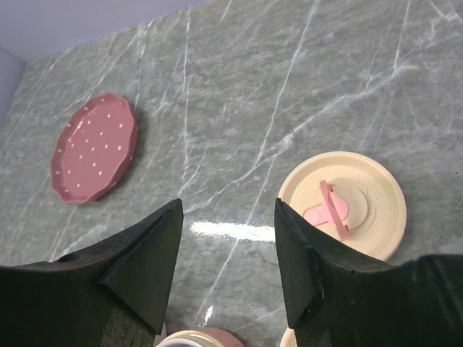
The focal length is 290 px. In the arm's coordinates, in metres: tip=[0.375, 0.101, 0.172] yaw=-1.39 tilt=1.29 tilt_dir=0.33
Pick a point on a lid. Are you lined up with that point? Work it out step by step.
Lid: pixel (369, 194)
Going straight down, the gripper lands at: (308, 244)
Error right in the image ~ 0.063 m
Error up in the image ~ 0.038 m
Image right, in the arm's axes = (cos(yaw), sin(yaw)) = (cos(-1.39), sin(-1.39)) = (0.180, -0.984)
Image up, in the arm's axes = (-sin(yaw), cos(yaw)) = (0.984, 0.180)
Move = error right * image right + error up * image up = 0.063 * (0.180, -0.984) + 0.038 * (0.984, 0.180) = (0.049, -0.055) m
Target = tip + move = (0.375, 0.101) + (0.049, -0.055) = (0.424, 0.046) m
Distance to move = sqrt(0.049**2 + (-0.055)**2) = 0.074 m
Lined up (within 0.02 m)? 0.074 >= 0.02, so no
